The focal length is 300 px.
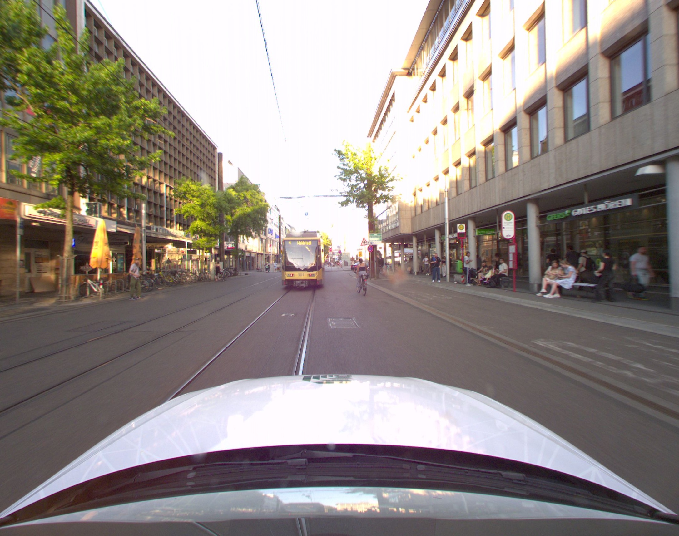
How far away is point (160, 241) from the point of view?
79.6ft

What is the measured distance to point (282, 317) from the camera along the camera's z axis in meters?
8.42

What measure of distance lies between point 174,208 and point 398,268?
25.8 meters

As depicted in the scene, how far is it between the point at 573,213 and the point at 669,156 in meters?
3.07

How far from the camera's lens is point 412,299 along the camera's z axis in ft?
40.8

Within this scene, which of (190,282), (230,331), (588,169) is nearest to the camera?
(230,331)

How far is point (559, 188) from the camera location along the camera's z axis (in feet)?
36.7

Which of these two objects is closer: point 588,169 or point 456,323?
point 456,323

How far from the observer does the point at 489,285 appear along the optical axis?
15137 mm

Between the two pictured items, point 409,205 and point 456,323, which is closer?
point 456,323

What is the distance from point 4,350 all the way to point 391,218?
30.7 m

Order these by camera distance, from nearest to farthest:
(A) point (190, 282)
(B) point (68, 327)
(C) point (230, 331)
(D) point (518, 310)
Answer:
1. (C) point (230, 331)
2. (B) point (68, 327)
3. (D) point (518, 310)
4. (A) point (190, 282)

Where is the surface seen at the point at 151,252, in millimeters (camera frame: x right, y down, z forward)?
(-16224, -1327, 25175)

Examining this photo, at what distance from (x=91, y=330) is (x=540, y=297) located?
13.5 meters

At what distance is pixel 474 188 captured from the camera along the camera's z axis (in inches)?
664

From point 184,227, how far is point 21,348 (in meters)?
28.2

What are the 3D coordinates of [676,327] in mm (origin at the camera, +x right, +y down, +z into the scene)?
(6308, 1085, 6095)

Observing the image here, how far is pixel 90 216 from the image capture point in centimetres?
1645

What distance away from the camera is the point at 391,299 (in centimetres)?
1245

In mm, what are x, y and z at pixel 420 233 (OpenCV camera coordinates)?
(7495, -3185, 28838)

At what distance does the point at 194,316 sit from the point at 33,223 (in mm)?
9414

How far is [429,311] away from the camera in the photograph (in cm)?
953

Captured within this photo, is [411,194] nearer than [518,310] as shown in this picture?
No
